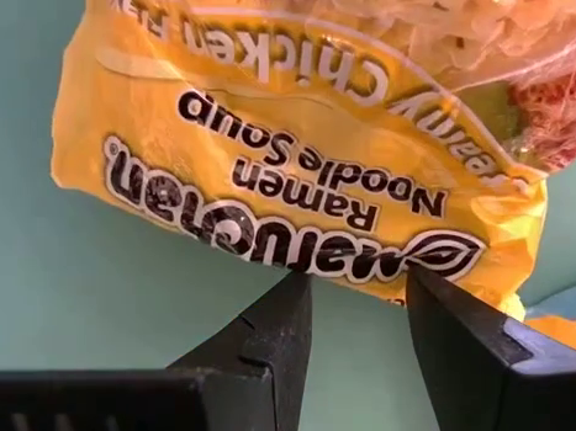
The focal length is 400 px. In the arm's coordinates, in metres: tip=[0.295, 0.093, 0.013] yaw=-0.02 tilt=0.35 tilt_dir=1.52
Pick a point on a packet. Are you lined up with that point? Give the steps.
Packet: pixel (334, 134)
Spot straight below the gripper: (370, 290)
Error right in the image ~ -0.011 m
Error up in the image ~ 0.037 m
Image right, in the arm's axes = (cos(yaw), sin(yaw)) = (cos(-0.02), sin(-0.02)) = (1.000, -0.020)
Image up, in the arm's axes = (-sin(yaw), cos(yaw)) = (0.020, 1.000)
Move = error right * image right + error up * image up = -0.011 * (1.000, -0.020) + 0.037 * (0.020, 1.000) = (-0.010, 0.037) m
Goal = tip + move = (0.295, 0.093) + (-0.010, 0.037) = (0.285, 0.130) m
Length of the move = sqrt((-0.010)**2 + 0.037**2) = 0.038 m
Lined up (within 0.02 m)? 0.038 >= 0.02, so no
